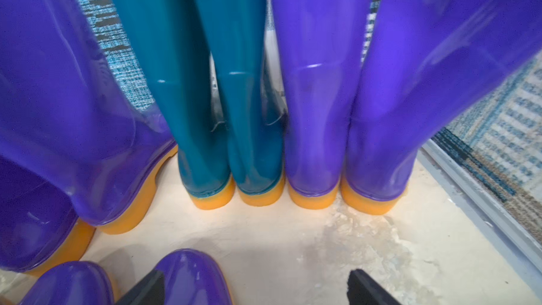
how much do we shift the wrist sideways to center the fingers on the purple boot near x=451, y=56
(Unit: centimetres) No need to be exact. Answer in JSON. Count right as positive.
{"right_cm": 11}

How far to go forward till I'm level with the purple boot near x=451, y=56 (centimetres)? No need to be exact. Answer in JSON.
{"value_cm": 7}

